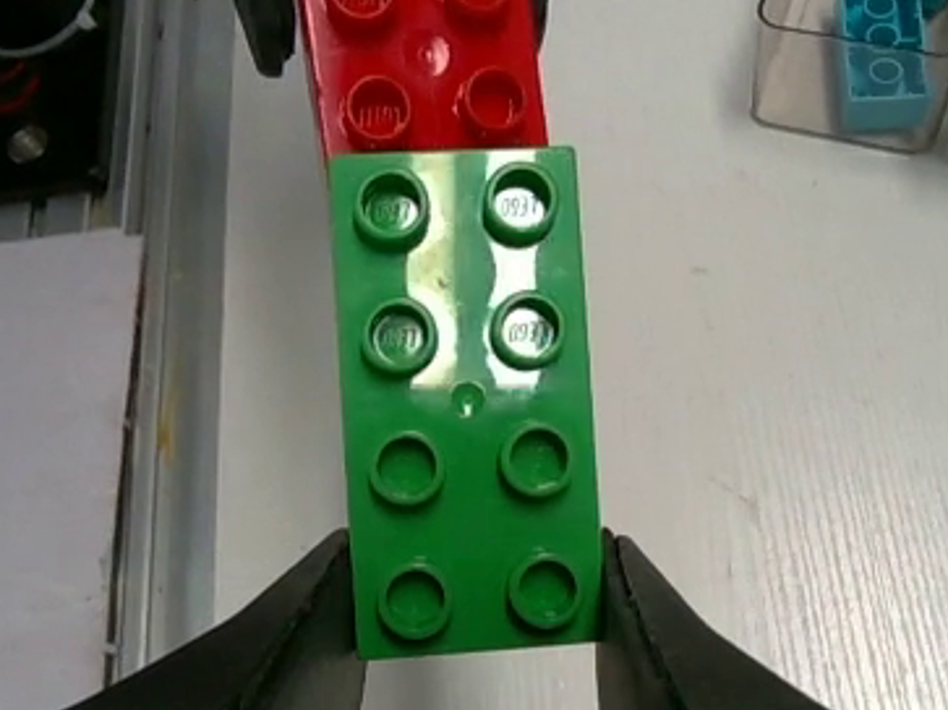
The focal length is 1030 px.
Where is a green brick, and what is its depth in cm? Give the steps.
Pixel: (460, 285)
Endpoints: (452, 154), (482, 649)
Span in the image = √((482 - 452)² + (649 - 154)²) = 496 px
True span ≈ 6.3 cm
Distance = focal length × true span / span in the image = 1030 × 6.3 / 496 = 13.1 cm
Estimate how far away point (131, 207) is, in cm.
46.7
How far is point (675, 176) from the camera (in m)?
0.434
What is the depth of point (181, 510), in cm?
41.6
